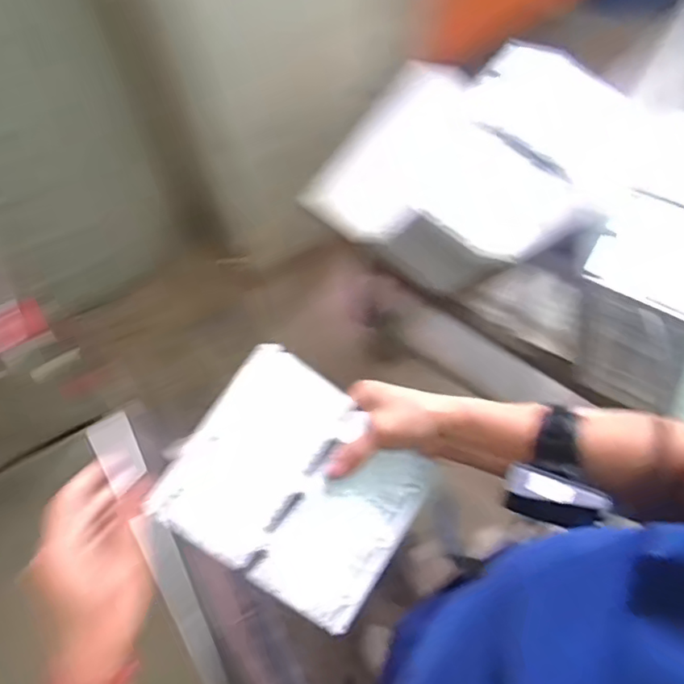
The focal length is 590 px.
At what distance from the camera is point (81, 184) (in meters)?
1.065

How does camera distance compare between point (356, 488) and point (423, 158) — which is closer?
point (356, 488)

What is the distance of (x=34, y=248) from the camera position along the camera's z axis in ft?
3.407

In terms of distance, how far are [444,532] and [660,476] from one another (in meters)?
0.302

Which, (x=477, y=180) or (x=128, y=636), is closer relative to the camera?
(x=128, y=636)

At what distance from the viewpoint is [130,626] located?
1.163ft

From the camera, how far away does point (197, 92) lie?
1.079 meters

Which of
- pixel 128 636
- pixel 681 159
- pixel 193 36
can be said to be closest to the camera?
pixel 128 636

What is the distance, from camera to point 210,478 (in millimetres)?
464

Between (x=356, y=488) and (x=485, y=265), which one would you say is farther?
(x=485, y=265)

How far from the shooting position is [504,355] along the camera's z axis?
3.733ft

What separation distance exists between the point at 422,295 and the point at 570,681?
946mm

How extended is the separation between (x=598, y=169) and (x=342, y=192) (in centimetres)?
44.2

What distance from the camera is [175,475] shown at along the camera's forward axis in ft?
1.505

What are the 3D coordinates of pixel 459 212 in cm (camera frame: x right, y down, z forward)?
(19.6, -21.6, 98.2)

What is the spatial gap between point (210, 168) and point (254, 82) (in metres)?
0.227

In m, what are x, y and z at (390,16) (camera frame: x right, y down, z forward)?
(0.081, -0.539, 0.976)

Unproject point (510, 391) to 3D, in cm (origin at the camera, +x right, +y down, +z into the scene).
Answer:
(34.6, 10.2, 121.3)

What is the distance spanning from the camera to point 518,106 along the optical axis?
39.65 inches

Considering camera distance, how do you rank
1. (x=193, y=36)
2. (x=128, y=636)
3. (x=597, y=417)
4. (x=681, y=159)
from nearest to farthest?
(x=128, y=636) → (x=597, y=417) → (x=681, y=159) → (x=193, y=36)

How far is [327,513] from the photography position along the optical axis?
1.580 feet

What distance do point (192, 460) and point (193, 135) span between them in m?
0.890

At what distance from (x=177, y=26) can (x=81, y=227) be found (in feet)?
1.287
